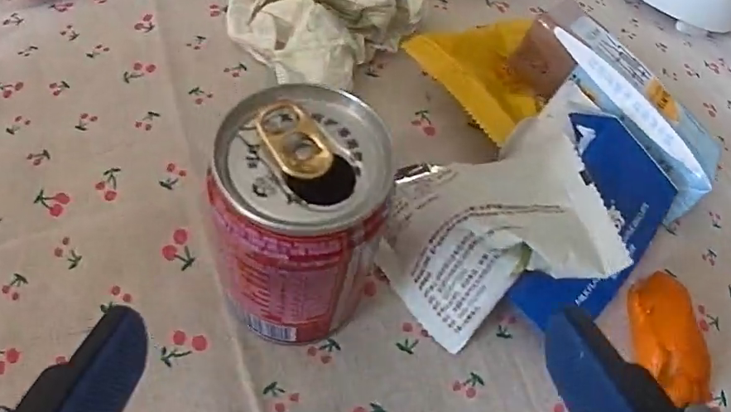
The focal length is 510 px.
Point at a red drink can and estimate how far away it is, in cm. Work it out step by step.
Location: (299, 185)
Edge pixels: (206, 192), (382, 232)
Apparent span = √((382 − 206)² + (232 − 192)²) = 180 px
Actual span ≈ 4.5 cm
Distance from the camera = focal length × actual span ÷ apparent span = 510 × 4.5 ÷ 180 = 12.8 cm
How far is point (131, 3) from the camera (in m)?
0.284
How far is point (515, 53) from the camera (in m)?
0.238
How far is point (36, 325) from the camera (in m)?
0.169
